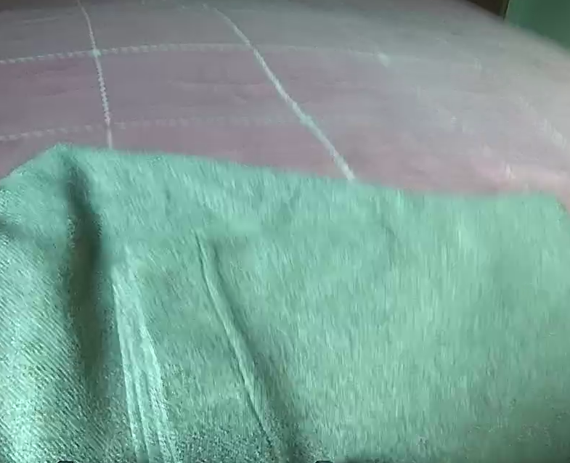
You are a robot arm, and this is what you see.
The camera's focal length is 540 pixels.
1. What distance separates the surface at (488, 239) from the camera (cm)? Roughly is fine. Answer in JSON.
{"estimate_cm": 29}
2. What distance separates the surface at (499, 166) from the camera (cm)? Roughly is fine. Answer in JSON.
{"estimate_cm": 38}
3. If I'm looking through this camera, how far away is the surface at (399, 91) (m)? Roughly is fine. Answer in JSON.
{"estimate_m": 0.47}
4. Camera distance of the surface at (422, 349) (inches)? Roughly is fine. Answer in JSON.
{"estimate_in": 8}
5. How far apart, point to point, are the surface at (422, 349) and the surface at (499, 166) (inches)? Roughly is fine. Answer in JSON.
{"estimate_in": 9}
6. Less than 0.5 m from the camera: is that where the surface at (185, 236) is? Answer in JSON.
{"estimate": true}
